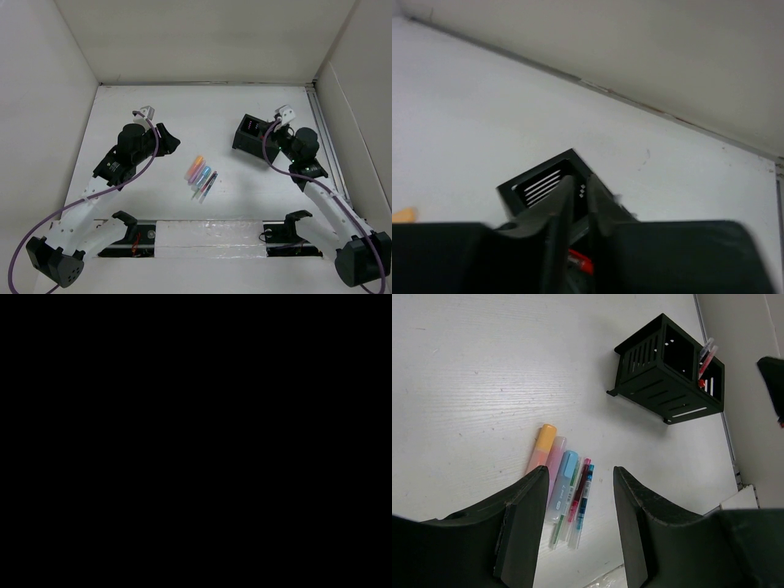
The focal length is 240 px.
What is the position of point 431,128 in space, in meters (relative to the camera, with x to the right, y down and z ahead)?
(-0.308, -0.039, 0.467)

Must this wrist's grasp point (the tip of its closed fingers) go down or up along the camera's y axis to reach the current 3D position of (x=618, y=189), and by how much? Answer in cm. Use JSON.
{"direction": "down", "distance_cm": 5.2}

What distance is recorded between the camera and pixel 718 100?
0.515 m

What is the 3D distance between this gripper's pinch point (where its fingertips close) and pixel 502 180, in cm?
30.2

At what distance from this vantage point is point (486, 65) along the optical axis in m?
0.613

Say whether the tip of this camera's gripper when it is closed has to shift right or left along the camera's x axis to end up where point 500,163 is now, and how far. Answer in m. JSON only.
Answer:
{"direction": "left", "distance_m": 0.155}

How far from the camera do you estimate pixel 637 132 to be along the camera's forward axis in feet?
1.696

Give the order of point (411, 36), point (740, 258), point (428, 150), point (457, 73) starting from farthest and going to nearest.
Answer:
point (411, 36)
point (457, 73)
point (428, 150)
point (740, 258)

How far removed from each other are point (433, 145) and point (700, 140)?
21.05 inches

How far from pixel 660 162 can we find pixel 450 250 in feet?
1.534

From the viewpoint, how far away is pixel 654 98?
0.579m

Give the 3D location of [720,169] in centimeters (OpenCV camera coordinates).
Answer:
(25.9, 4.1, 47.6)

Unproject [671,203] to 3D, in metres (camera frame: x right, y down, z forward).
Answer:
(0.141, 0.096, 0.417)

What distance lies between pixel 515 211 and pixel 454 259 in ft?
0.756

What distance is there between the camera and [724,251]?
30 millimetres

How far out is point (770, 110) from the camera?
1.582ft

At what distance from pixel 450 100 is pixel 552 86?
226mm

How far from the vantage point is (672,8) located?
43.7 centimetres

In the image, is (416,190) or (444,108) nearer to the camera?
(416,190)

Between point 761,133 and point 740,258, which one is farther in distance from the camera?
point 761,133

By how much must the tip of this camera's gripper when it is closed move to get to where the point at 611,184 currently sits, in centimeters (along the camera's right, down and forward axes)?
(4.5, 4.4, 28.1)

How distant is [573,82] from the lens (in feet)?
2.004

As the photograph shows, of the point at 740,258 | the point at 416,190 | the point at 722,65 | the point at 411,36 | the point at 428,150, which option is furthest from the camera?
the point at 411,36

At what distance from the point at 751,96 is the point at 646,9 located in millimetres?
271

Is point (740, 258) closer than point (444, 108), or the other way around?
point (740, 258)

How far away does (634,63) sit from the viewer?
1.768 ft

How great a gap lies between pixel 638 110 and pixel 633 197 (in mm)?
229
